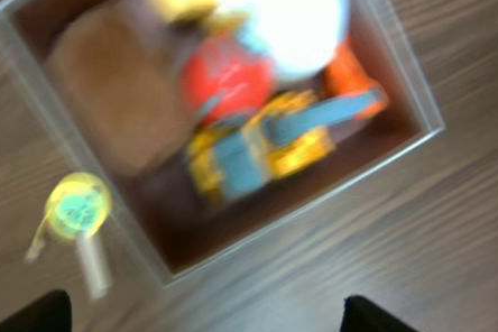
Using top-left origin pixel coordinates, which of the white stick seen at (97, 270) or the small yellow-green disc seen at (76, 205) has the minimum vertical coordinate?
A: the small yellow-green disc
B: the white stick
Answer: A: the small yellow-green disc
If crop_x is updated from the truck seen at (269, 145)'s center x to the small yellow-green disc seen at (76, 205)'s center x, does the crop move toward the left or right?
A: right
B: left
Answer: B: left
Would pushing the red ball seen at (230, 80) away from the brown toy seen at (118, 89) send it rightward in this image?
A: no
B: yes
Answer: B: yes
A rangefinder aimed at the red ball seen at (230, 80) accidentally measured the white stick seen at (97, 270) instead. Is the resulting reading for the red ball seen at (230, 80) too high or too low?
A: too high
B: too low
Answer: A: too high
Suppose the truck seen at (269, 145) is pushed on its right side, camera view. Does it slide toward the small yellow-green disc seen at (76, 205)?
A: no
B: yes
Answer: B: yes
